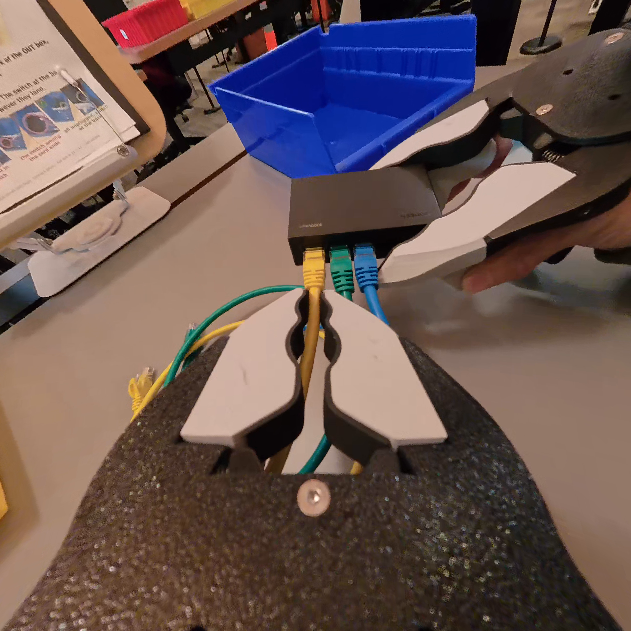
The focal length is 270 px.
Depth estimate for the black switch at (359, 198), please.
15.4 cm.
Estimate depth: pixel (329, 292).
12.1 cm.
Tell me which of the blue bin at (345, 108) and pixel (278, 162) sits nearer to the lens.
Pixel (278, 162).
